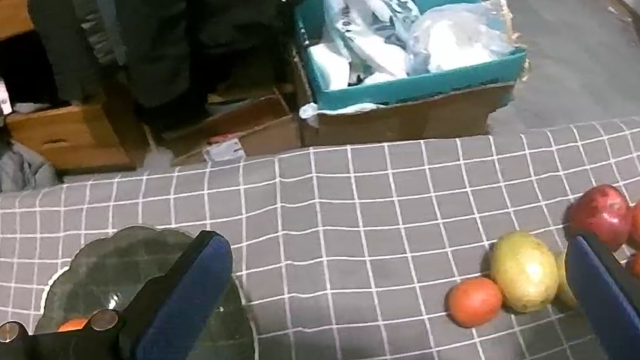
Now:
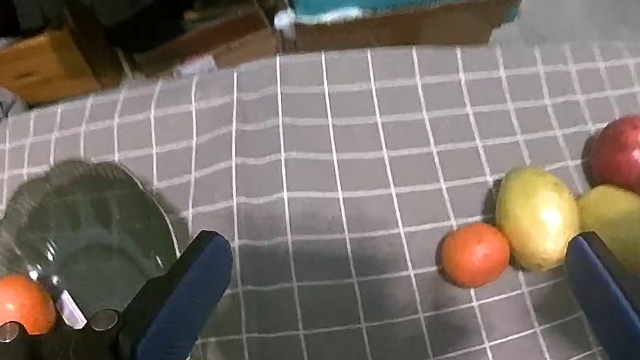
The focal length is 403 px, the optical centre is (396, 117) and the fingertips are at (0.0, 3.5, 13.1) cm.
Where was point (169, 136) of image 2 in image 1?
[221, 211]
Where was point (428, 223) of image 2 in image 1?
[437, 279]
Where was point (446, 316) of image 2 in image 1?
[454, 350]
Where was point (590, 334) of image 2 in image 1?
out of view
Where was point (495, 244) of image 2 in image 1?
[491, 292]
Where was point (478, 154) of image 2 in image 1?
[476, 224]
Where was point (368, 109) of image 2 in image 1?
[387, 191]
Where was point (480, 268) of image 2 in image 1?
[479, 310]
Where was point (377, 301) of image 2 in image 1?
[399, 341]
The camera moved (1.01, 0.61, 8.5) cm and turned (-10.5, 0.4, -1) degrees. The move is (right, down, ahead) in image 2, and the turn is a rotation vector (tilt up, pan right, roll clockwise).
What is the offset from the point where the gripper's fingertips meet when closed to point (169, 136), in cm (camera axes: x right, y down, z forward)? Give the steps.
Same point in image 1: (221, 211)
Lens distortion: too large to triangulate
Depth ≈ 30.8 cm
Right of the camera ≈ -19.6 cm
Down from the camera ≈ 1.7 cm
Offset = (right, down, depth) - fingertips = (-19.6, 1.7, 30.8) - (0.0, 3.5, 13.1) = (-19.6, -1.8, 17.7) cm
Would closing now pinch that exact spot? no
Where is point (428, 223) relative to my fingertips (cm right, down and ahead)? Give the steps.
Same point in image 1: (437, 279)
Lens distortion: too large to triangulate
Depth ≈ 29.7 cm
Right of the camera ≈ 2.4 cm
Down from the camera ≈ 8.1 cm
Offset = (right, down, depth) - fingertips = (2.4, 8.1, 29.7) - (0.0, 3.5, 13.1) = (2.4, 4.6, 16.6) cm
Would closing now pinch that exact spot? no
